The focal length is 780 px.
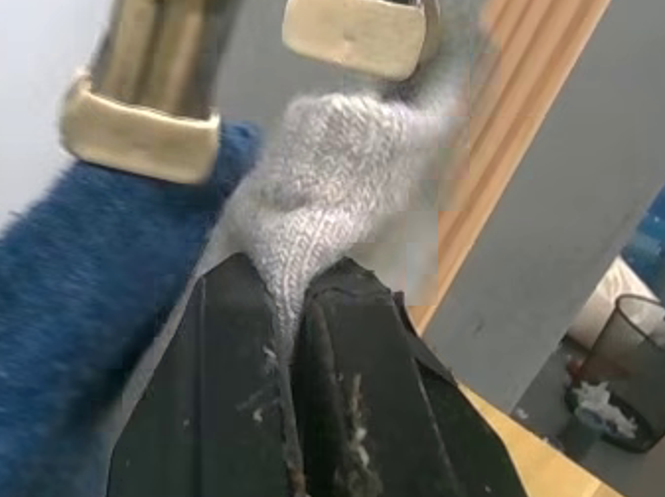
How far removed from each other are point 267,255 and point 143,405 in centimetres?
2.3

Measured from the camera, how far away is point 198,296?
0.080 m

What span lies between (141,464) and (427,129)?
51 mm

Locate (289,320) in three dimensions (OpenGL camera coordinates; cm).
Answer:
(-0.5, -0.7, -8.1)

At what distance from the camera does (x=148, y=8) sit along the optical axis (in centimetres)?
8.5

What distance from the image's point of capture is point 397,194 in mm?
94

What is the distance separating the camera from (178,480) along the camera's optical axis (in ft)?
0.204

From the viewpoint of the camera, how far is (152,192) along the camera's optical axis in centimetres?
9.5

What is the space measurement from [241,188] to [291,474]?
4.1 centimetres

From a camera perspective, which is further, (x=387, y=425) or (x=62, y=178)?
(x=62, y=178)

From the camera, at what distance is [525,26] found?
0.313 m

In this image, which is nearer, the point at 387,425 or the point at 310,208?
the point at 387,425

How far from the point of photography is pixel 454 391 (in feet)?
0.243

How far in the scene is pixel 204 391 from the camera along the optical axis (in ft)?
0.221

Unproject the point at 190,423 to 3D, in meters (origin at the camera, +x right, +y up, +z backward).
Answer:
(-0.012, -0.015, -0.066)

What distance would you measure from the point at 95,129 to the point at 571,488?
406 mm

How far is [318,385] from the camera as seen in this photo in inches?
2.87

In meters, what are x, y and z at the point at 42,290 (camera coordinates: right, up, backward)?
(-0.036, -0.005, -0.093)

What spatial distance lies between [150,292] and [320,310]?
29mm

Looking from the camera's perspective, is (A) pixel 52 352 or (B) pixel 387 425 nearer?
(B) pixel 387 425
